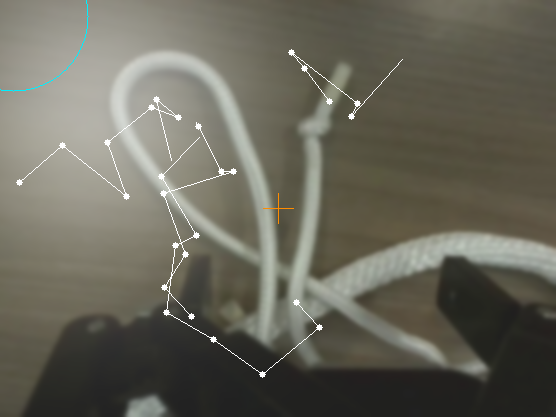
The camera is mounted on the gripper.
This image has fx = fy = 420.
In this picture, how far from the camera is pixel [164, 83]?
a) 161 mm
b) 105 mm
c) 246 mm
a) 161 mm
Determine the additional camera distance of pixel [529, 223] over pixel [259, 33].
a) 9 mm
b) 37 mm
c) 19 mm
b) 37 mm
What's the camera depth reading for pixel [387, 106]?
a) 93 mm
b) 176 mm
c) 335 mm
b) 176 mm
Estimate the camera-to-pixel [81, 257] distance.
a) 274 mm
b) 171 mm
b) 171 mm
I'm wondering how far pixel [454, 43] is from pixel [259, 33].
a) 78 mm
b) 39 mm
a) 78 mm
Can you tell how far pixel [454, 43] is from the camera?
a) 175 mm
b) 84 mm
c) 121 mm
a) 175 mm
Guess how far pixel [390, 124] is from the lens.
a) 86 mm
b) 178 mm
b) 178 mm
